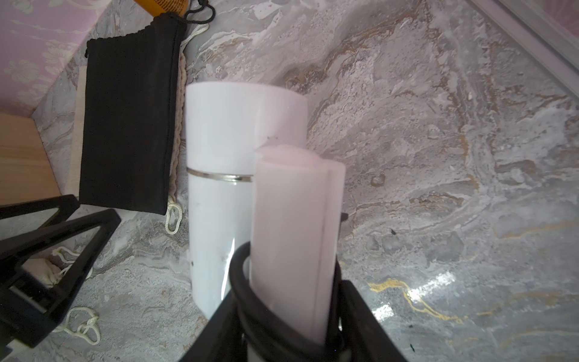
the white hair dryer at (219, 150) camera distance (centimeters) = 9.1
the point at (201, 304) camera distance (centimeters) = 10.7
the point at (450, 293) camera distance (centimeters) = 17.6
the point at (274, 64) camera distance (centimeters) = 24.3
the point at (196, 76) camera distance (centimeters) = 28.0
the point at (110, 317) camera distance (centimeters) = 31.0
